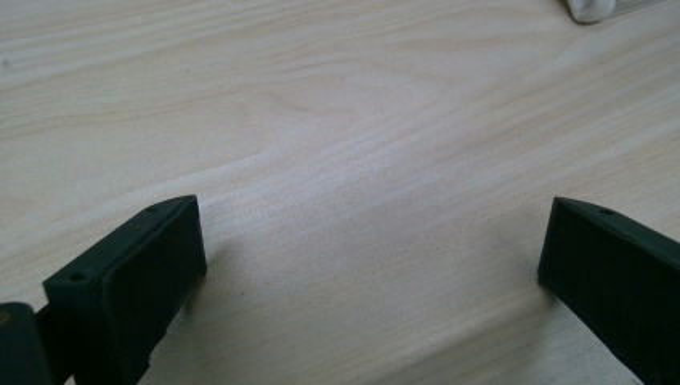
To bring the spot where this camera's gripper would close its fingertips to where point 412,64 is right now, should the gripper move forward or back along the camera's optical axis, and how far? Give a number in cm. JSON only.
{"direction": "forward", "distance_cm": 2.1}

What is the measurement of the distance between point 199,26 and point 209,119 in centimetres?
4.9

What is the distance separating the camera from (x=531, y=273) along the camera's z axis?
0.102 metres

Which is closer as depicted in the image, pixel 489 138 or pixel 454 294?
pixel 454 294

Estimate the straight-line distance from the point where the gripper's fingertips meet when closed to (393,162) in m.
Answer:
0.020

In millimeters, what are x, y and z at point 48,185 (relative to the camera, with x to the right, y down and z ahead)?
(-95, -2, 113)

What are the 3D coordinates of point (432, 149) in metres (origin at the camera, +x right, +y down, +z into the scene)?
(0.031, -0.015, 0.119)

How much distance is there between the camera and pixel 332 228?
0.351 ft

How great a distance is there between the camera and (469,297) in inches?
3.90

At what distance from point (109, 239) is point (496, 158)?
111mm

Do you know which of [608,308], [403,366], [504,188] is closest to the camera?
[608,308]

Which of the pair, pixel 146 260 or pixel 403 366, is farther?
pixel 403 366

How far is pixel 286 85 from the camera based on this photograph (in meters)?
0.130

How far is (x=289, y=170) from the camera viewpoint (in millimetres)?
115

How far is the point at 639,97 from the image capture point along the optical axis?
128 mm

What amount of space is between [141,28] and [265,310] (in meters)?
0.127

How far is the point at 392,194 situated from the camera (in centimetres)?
11.2

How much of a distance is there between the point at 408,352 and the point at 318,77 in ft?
0.323

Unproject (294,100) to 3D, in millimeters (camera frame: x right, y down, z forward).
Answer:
(-17, -34, 127)

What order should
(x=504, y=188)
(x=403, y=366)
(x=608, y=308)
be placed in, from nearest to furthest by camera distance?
(x=608, y=308) → (x=403, y=366) → (x=504, y=188)

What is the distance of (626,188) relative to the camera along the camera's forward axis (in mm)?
112

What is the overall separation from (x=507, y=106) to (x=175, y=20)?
0.452ft

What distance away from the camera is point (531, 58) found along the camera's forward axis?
13.6 centimetres

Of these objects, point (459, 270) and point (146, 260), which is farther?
point (459, 270)

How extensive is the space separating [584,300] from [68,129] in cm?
16.2

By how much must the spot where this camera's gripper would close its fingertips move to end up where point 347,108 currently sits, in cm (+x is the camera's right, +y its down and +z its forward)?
(-0.7, -3.8, 1.3)

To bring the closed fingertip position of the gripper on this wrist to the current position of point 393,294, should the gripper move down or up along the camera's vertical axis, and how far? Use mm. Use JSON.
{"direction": "down", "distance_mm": 21}
